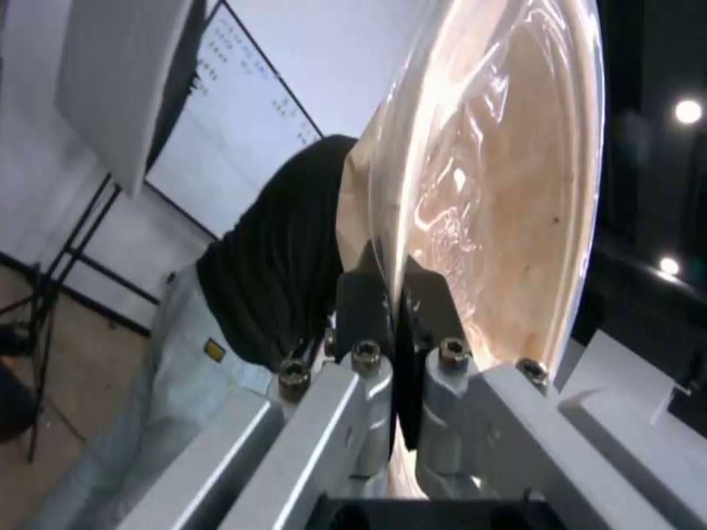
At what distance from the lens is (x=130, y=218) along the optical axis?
7.654 ft

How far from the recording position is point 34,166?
6.398 ft

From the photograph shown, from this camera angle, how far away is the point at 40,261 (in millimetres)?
2088

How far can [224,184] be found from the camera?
2.560 metres

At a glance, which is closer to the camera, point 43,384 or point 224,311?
point 224,311

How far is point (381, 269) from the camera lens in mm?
129

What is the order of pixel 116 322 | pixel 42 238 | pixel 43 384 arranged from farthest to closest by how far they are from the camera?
pixel 116 322 > pixel 42 238 > pixel 43 384

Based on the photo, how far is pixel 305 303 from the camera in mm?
912

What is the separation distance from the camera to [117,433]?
975 millimetres

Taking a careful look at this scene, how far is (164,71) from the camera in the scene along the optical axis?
1090mm

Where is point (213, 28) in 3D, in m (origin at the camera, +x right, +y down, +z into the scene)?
(-0.863, -1.101, 2.168)

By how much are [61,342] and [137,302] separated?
565mm

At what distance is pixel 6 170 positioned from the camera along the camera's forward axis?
189.2 cm

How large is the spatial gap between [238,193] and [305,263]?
76.01 inches

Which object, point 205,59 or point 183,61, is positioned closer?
point 183,61

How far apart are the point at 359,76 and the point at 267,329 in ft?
7.407

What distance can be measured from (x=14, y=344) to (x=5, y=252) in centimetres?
61.0

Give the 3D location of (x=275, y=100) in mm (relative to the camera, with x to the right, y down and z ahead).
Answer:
(-564, -898, 2545)

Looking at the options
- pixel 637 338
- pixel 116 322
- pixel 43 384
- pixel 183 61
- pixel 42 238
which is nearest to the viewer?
pixel 183 61

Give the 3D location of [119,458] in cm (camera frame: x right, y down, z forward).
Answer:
(-64.3, 39.2, 96.8)

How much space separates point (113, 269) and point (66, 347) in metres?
0.503

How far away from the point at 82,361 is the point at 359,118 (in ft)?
7.264
